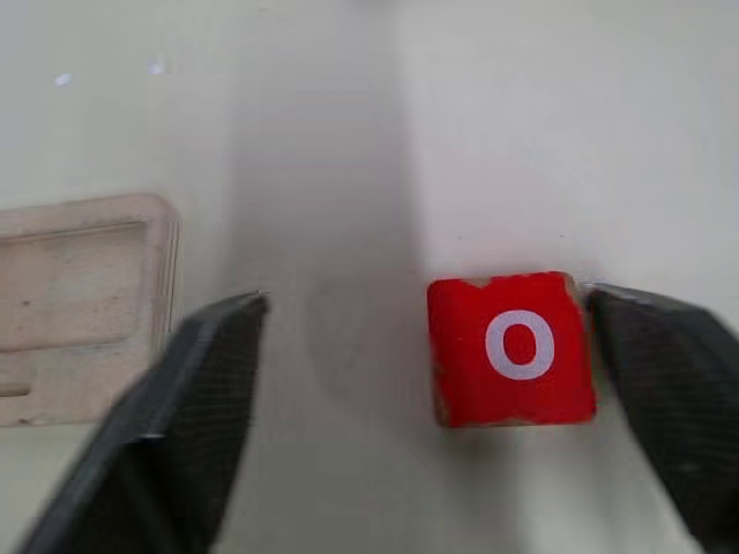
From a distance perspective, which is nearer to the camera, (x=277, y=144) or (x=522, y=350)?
(x=522, y=350)

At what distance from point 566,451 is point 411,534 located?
0.037 meters

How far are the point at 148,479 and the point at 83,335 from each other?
0.064m

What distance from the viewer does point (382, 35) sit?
13.7 centimetres

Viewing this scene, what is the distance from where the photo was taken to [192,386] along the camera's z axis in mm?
66

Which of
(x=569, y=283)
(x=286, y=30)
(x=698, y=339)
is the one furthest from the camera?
(x=286, y=30)

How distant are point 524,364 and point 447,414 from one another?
1.9 centimetres

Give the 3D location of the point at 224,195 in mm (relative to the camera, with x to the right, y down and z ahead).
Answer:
(-38, -22, 125)

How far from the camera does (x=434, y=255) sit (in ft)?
0.373

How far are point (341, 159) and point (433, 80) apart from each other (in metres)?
0.036

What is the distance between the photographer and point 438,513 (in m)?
0.095

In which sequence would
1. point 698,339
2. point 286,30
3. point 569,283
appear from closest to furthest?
1. point 698,339
2. point 569,283
3. point 286,30

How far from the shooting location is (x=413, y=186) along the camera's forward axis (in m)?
0.121

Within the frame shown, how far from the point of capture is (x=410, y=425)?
0.100m

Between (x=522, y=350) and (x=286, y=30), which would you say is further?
(x=286, y=30)

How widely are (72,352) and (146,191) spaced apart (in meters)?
0.047

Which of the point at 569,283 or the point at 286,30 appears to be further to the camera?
the point at 286,30

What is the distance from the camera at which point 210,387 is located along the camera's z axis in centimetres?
7.0

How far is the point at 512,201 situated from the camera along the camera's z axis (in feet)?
0.381

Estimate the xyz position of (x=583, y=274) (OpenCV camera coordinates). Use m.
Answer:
(0.052, -0.001, 0.108)

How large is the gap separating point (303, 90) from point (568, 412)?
0.110m

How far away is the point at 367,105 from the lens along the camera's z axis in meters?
0.130

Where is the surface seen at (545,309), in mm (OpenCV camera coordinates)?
(38, 7, 95)
